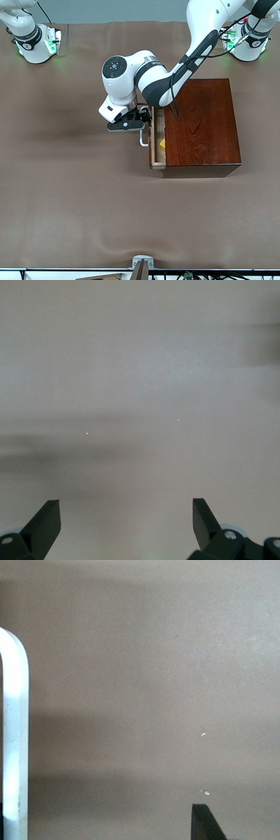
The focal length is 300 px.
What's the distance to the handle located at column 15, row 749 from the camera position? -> 128 mm
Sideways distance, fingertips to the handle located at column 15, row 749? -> 35 mm left
